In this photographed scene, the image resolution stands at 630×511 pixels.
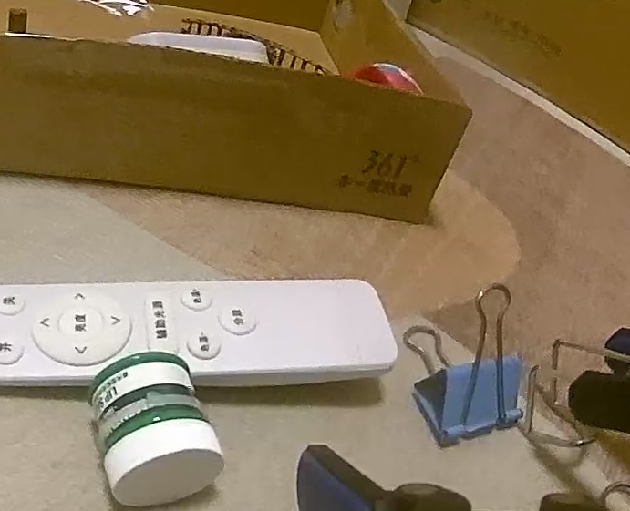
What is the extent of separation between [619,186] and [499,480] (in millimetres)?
309

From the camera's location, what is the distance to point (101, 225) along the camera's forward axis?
0.256m

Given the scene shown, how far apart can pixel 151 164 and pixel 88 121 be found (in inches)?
1.30

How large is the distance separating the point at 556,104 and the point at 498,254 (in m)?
0.266

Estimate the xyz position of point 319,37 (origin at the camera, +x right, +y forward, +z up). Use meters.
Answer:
(0.008, 0.468, 0.153)

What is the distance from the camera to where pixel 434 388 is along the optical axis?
0.771 feet

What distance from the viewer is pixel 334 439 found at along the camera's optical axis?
0.217 metres

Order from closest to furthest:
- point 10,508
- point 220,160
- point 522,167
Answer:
point 10,508, point 220,160, point 522,167

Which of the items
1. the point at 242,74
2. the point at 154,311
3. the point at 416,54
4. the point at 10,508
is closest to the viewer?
the point at 10,508

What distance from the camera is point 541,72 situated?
21.11 inches

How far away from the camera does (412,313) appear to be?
10.97 inches

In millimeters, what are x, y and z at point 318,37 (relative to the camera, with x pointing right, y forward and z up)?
(8, 467, 153)

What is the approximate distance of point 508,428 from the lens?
24.8 centimetres

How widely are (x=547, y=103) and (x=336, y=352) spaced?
0.400 meters

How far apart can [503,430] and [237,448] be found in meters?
0.107

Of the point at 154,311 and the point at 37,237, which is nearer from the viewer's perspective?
the point at 154,311

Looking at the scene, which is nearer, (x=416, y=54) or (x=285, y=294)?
(x=285, y=294)

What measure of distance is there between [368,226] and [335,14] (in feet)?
0.655

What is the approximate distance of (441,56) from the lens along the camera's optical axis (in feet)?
1.728

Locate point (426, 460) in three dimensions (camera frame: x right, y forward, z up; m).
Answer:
(0.040, 0.224, -0.068)

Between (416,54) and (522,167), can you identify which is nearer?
(416,54)

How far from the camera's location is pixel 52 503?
0.545 ft

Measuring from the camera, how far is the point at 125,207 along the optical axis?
268mm
